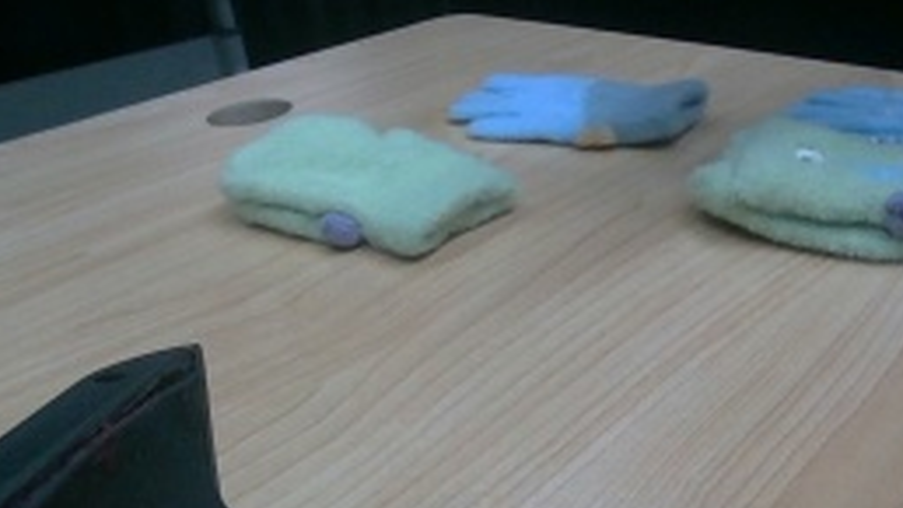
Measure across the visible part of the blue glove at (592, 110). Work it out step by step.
Actual size ≈ 12.7 cm
Endpoints: (453, 110), (701, 110)
Size in pixels = 701 - 453 = 248 px
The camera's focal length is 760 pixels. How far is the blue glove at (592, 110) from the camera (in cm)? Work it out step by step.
Depth = focal length · actual size / size in pixels = 760 · 12.7 / 248 = 38.9 cm
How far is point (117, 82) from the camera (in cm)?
151.3
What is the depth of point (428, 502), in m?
0.180
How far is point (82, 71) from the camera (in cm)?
148.7
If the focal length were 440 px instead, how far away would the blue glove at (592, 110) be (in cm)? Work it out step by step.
Depth = focal length · actual size / size in pixels = 440 · 12.7 / 248 = 22.5 cm
